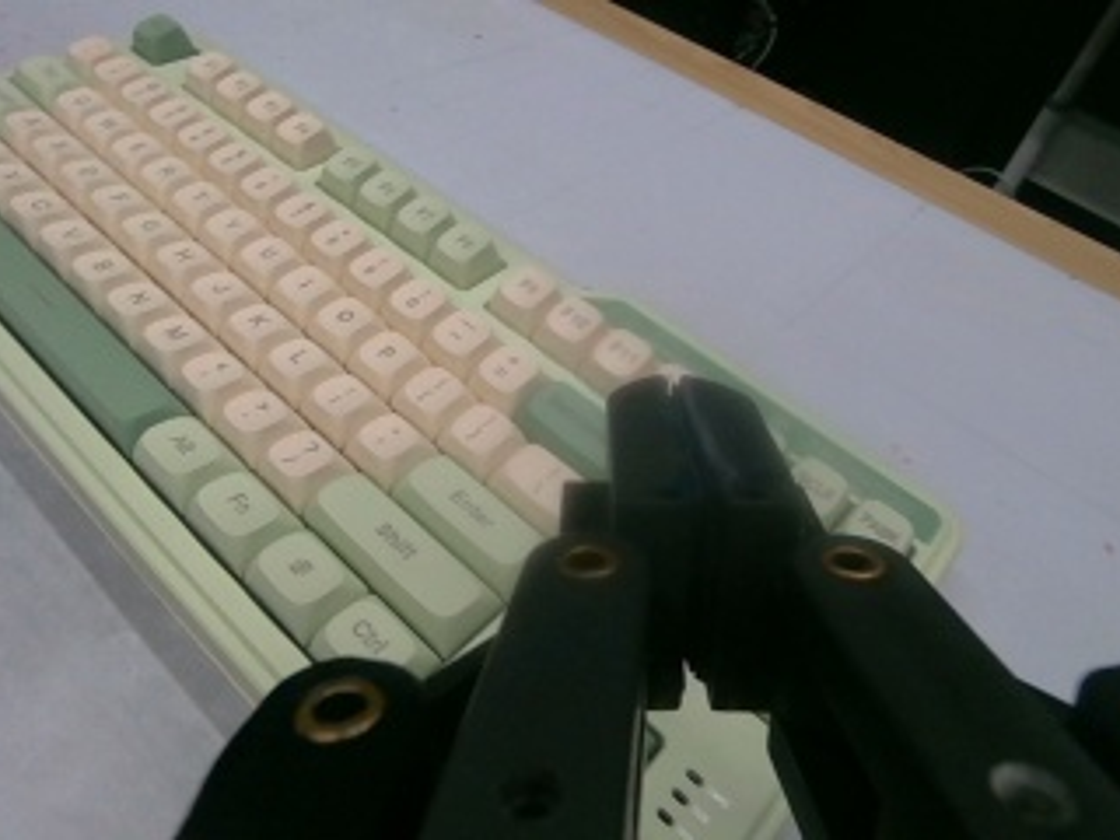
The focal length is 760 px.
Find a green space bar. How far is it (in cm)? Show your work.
Position in the image: (68, 341)
Edges: (23, 342), (72, 292)
Size in the image = sqrt((72 - 23)**2 + (342 - 292)**2) = 70 px
Actual size ~ 1.8 cm
Depth = focal length * actual size / size in the image = 760 * 1.8 / 70 = 19.5 cm
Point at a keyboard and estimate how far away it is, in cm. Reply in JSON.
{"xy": [299, 372], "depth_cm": 20.3}
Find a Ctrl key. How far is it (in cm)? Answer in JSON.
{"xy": [369, 635], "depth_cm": 15.9}
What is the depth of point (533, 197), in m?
0.337
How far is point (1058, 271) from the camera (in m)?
0.375
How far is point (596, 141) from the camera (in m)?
0.381
